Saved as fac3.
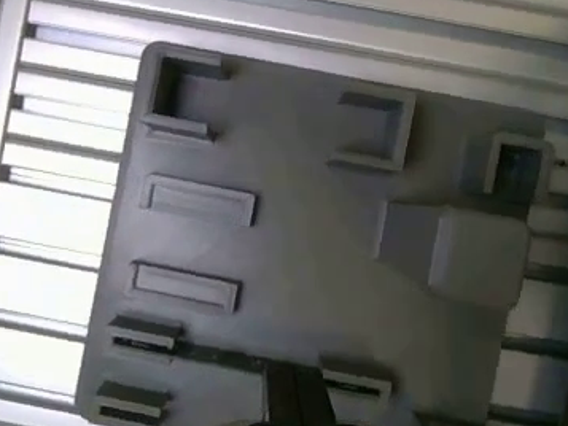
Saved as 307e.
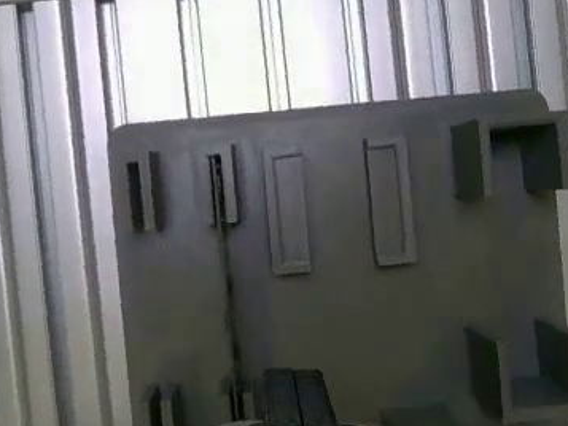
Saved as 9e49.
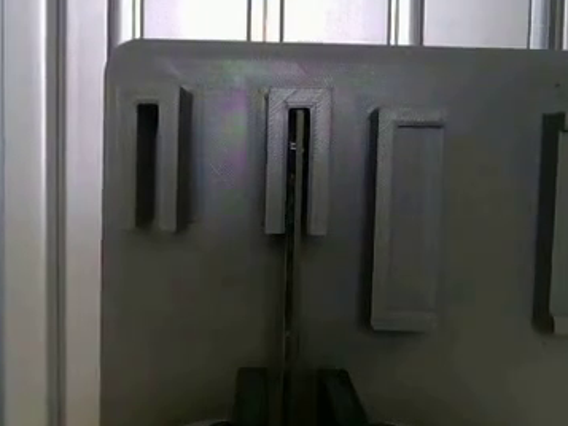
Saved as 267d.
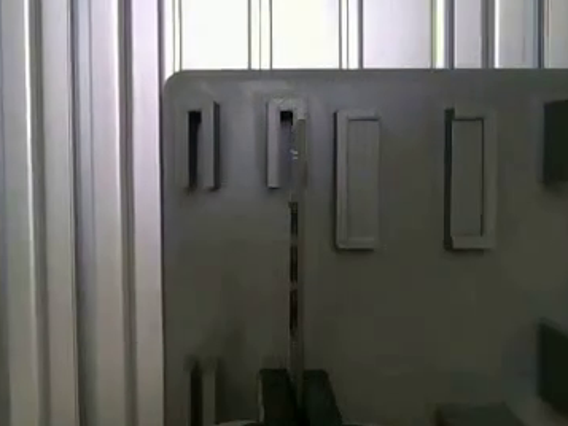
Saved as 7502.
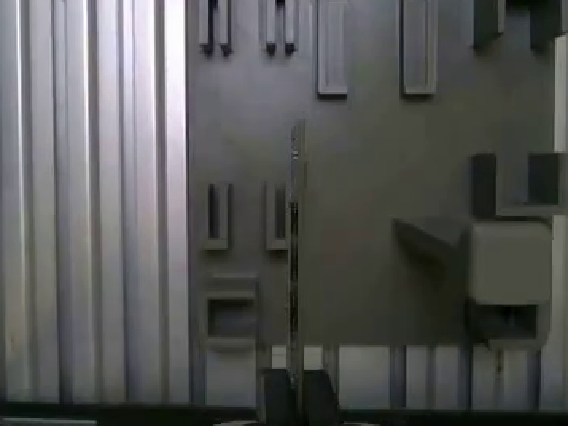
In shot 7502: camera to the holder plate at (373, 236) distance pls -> Seen from the camera, the holder plate at (373, 236) lies at a depth of 0.361 metres.
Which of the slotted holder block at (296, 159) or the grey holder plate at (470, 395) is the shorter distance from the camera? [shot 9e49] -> When the slotted holder block at (296, 159) and the grey holder plate at (470, 395) are compared by distance to the camera, the closer is the slotted holder block.
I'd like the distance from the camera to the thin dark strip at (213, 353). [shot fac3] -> Measured from the camera, the thin dark strip at (213, 353) is 0.331 metres away.
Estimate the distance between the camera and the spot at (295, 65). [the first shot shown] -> The scene depth at the spot at (295, 65) is 0.332 metres.
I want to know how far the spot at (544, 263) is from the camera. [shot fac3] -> The distance between the lens and the spot at (544, 263) is 0.346 metres.
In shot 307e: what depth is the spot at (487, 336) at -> Seen from the camera, the spot at (487, 336) lies at a depth of 0.273 metres.
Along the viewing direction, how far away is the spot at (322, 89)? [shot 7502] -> Looking through the camera, the spot at (322, 89) is about 0.346 metres away.
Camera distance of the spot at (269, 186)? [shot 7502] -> Seen from the camera, the spot at (269, 186) lies at a depth of 0.354 metres.
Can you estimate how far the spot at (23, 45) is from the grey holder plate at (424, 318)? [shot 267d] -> The vector from the grey holder plate at (424, 318) to the spot at (23, 45) has a length of 0.211 metres.
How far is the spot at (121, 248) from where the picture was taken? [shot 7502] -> Measured from the camera, the spot at (121, 248) is 0.363 metres away.
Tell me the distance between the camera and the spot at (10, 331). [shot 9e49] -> The depth of the spot at (10, 331) is 0.177 metres.
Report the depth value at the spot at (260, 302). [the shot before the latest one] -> The range from the camera to the spot at (260, 302) is 0.269 metres.
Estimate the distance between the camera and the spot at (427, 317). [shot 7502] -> The camera sees the spot at (427, 317) at a depth of 0.366 metres.
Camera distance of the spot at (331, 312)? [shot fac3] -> The z-distance from the camera to the spot at (331, 312) is 0.334 metres.
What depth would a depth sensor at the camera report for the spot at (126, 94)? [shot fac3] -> The distance between the lens and the spot at (126, 94) is 0.337 metres.
